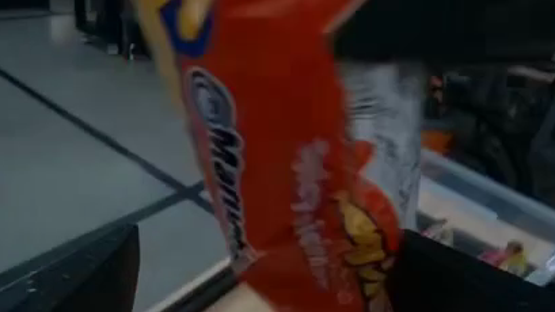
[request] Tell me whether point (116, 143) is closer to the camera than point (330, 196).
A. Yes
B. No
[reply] B
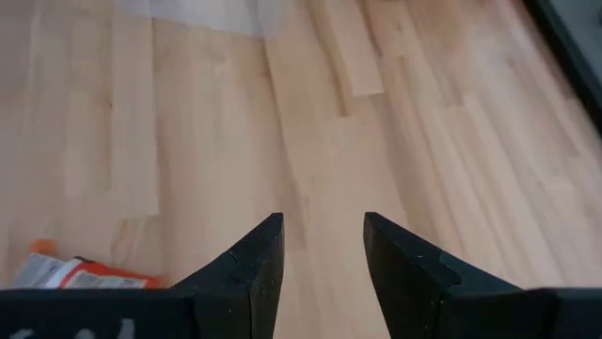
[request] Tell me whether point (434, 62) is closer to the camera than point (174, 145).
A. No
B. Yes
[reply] A
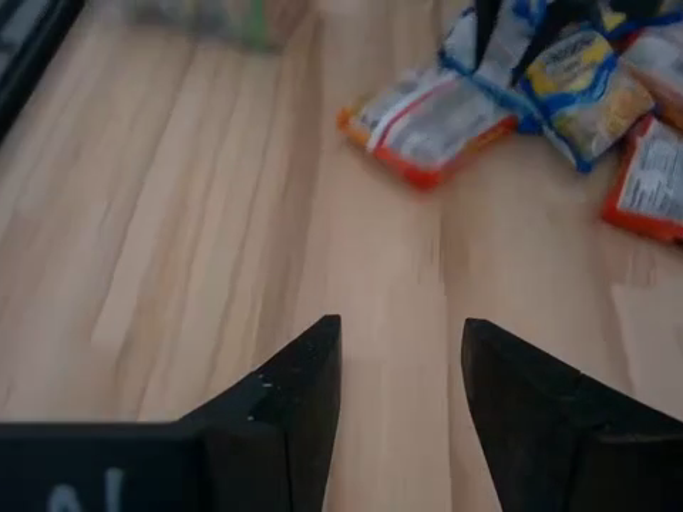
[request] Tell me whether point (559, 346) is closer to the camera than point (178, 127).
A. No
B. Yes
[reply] B
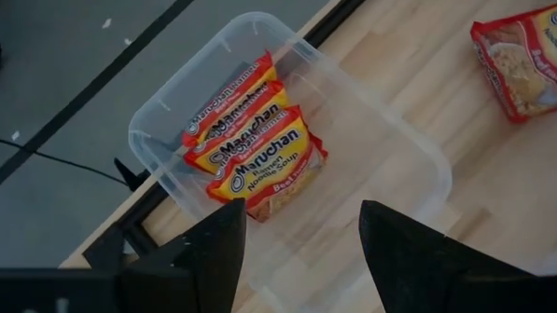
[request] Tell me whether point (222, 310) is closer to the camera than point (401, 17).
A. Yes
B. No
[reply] A
